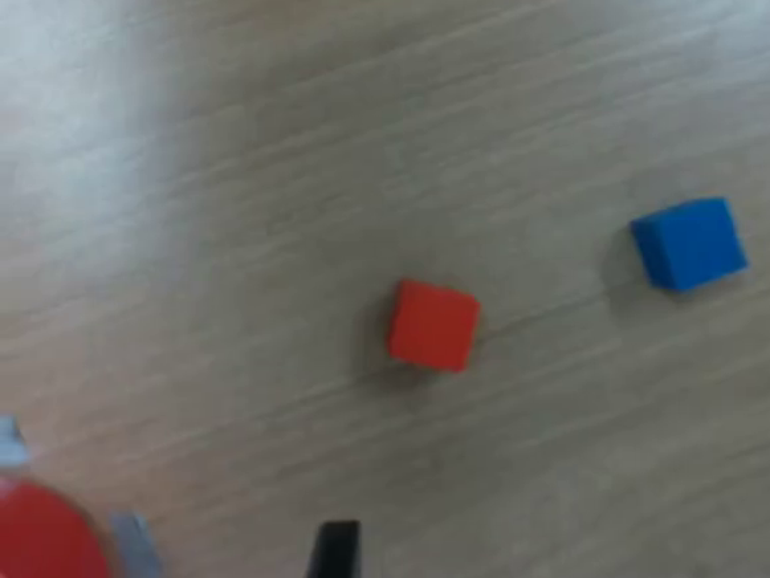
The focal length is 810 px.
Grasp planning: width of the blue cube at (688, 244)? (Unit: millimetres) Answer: The blue cube at (688, 244): about 34 millimetres.
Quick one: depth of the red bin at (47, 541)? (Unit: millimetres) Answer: Its depth is about 239 millimetres.
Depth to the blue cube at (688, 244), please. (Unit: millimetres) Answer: The depth is 272 millimetres.
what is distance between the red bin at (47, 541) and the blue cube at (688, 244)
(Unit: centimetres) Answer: approx 21.9 centimetres
